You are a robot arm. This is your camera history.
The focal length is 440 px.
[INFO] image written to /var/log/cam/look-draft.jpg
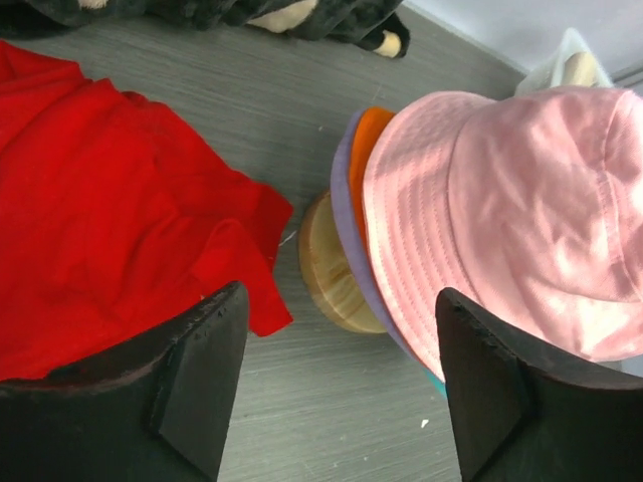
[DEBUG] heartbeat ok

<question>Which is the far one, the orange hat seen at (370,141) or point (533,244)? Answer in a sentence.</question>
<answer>From the camera's viewpoint, the farther of the orange hat seen at (370,141) and point (533,244) is the orange hat seen at (370,141).</answer>
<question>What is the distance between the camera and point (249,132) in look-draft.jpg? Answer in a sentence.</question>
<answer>The camera depth at point (249,132) in look-draft.jpg is 39.0 cm.</answer>
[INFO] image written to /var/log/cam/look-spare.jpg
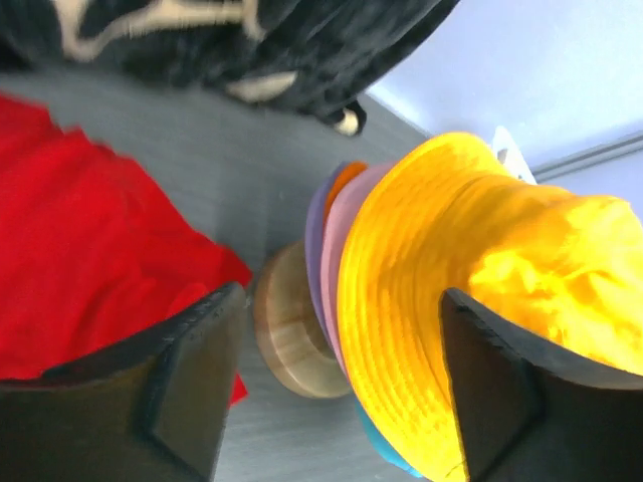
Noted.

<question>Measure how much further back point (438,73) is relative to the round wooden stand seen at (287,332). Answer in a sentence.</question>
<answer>The depth of point (438,73) minus the depth of the round wooden stand seen at (287,332) comes out to 23.5 cm.</answer>
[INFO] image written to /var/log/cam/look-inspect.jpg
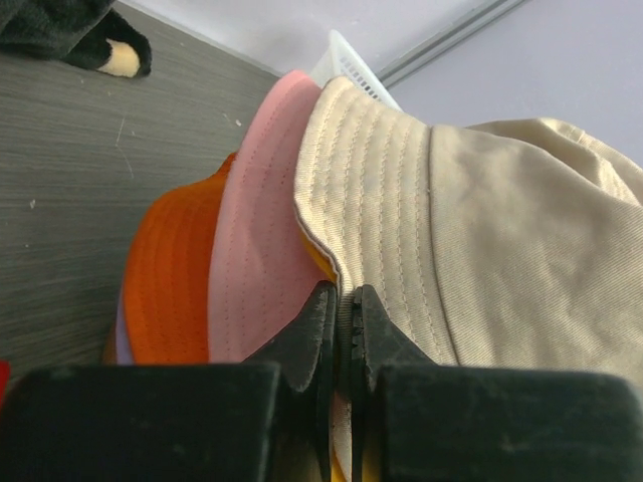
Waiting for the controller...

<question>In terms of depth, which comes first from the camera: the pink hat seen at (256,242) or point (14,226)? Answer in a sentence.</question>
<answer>Out of the pink hat seen at (256,242) and point (14,226), closest to the camera is the pink hat seen at (256,242).</answer>
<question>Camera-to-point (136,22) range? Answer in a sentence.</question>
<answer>Measured from the camera, point (136,22) is 41.5 cm away.</answer>
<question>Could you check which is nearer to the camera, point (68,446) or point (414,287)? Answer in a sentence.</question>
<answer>Looking at point (68,446) and point (414,287), what sits nearer the lens is point (68,446).</answer>
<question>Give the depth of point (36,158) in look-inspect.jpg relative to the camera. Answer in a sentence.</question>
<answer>The camera is separated from point (36,158) in look-inspect.jpg by 27.8 cm.</answer>
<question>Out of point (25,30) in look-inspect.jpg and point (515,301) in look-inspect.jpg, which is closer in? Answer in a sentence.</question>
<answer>Of point (25,30) in look-inspect.jpg and point (515,301) in look-inspect.jpg, the lower depth value goes to point (515,301) in look-inspect.jpg.</answer>
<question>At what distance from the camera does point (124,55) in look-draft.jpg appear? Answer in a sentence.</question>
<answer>Point (124,55) in look-draft.jpg lies at roughly 33.9 cm from the camera.</answer>
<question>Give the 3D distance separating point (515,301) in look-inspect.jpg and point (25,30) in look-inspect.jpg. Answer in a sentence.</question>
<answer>Measured in 3D, the distance from point (515,301) in look-inspect.jpg to point (25,30) in look-inspect.jpg is 29.8 cm.</answer>
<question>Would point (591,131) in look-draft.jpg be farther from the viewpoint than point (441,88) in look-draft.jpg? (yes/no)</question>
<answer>no</answer>
